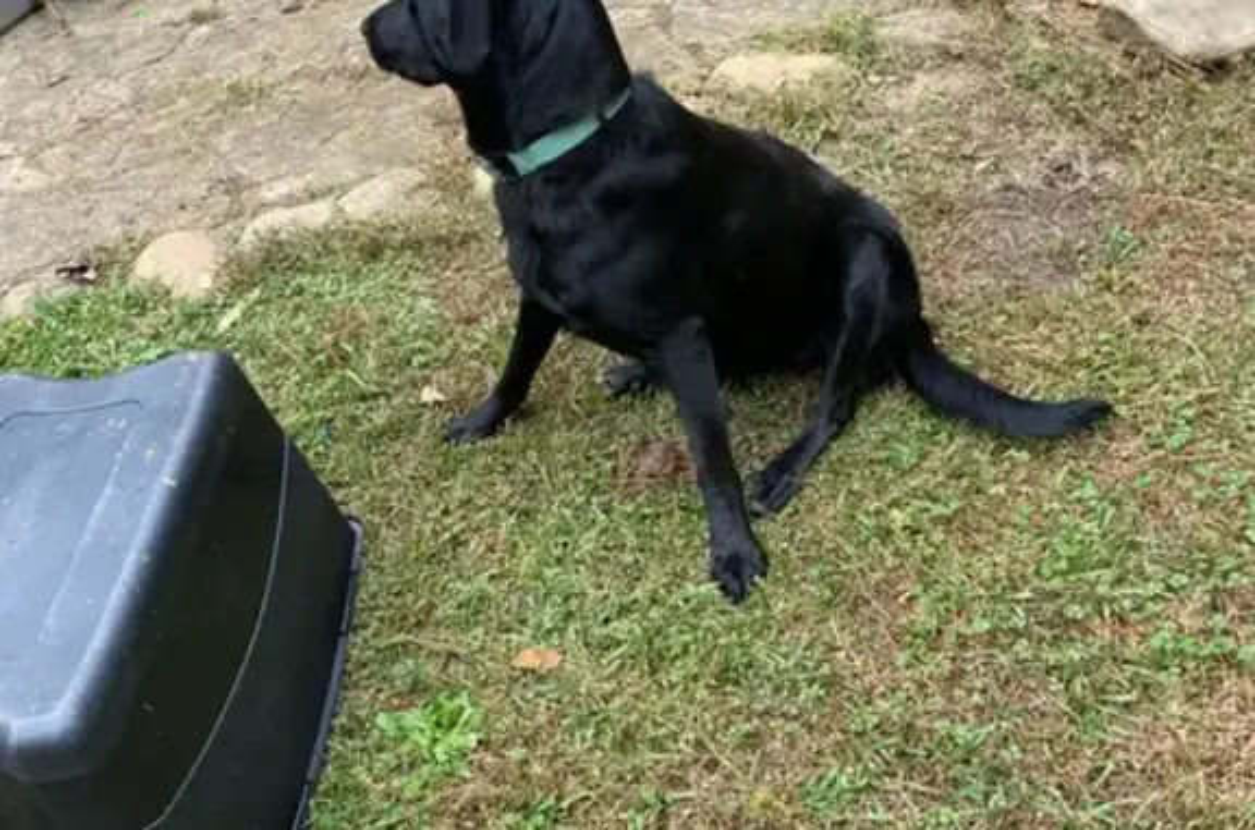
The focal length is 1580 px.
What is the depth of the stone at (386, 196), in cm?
408.6
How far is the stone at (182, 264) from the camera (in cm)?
398.4
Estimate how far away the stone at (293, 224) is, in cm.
404.7
